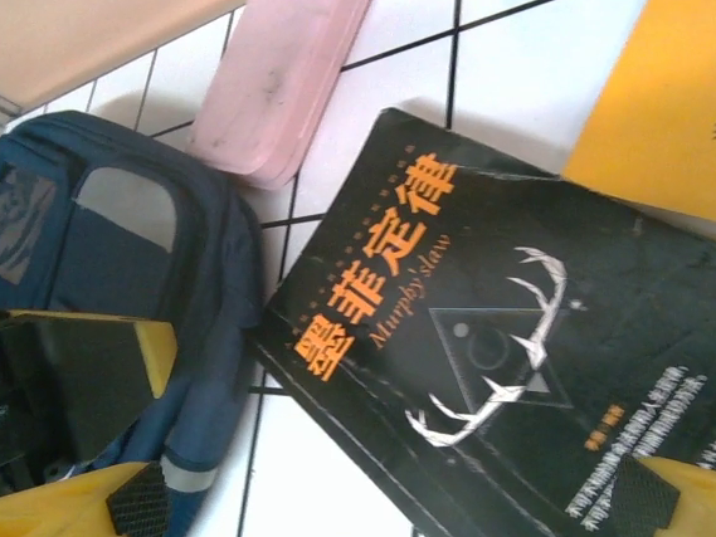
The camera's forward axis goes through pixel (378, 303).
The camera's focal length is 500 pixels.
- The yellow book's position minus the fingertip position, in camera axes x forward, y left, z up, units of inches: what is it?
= (3.4, -4.4, 4.1)
